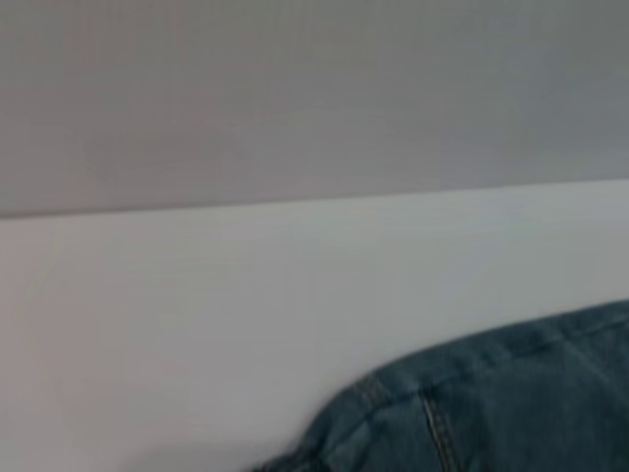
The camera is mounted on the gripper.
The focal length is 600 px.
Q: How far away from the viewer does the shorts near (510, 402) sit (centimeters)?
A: 36.7 cm.
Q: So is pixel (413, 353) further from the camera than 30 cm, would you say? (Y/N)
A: Y.
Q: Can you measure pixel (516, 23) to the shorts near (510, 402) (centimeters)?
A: 23.8 cm.
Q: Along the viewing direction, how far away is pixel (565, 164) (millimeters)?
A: 511 mm.
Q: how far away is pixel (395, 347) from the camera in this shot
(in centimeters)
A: 38.4 cm.
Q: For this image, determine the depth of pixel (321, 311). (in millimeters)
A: 397 mm.
